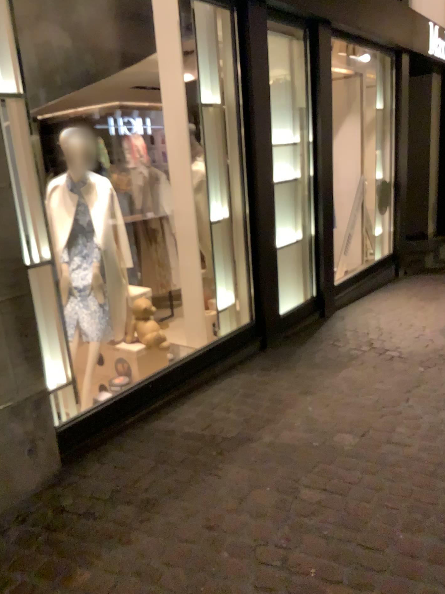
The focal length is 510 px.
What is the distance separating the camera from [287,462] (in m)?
2.43

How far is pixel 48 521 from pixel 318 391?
174 cm

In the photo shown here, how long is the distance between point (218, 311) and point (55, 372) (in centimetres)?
200

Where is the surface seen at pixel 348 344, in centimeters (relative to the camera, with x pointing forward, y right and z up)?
(398, 98, -37)

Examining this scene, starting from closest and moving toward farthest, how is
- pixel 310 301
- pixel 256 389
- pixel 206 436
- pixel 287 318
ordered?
pixel 206 436, pixel 256 389, pixel 287 318, pixel 310 301

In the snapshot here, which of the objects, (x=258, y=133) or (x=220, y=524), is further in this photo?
(x=258, y=133)

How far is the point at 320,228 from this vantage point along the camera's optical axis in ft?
15.0

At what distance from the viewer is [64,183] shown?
11.0ft

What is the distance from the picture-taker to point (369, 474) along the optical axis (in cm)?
232

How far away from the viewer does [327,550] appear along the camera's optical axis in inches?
73.8

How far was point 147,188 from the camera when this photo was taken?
4695mm

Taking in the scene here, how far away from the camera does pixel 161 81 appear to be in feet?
12.9

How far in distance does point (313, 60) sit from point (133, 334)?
106 inches

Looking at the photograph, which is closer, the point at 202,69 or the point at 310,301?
the point at 202,69

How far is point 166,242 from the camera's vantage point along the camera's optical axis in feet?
16.1

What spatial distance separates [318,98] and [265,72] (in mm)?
928

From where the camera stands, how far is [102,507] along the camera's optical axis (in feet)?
7.08

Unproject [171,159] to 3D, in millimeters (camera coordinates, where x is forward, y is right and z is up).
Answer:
(4004, -405, 1084)

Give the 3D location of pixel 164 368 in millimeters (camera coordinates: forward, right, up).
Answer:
(3193, -366, -445)

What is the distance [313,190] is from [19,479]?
11.0 feet

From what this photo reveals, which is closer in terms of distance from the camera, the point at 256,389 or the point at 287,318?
the point at 256,389

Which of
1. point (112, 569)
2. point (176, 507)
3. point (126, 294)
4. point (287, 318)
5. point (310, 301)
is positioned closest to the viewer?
point (112, 569)

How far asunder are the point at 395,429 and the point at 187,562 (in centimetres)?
137
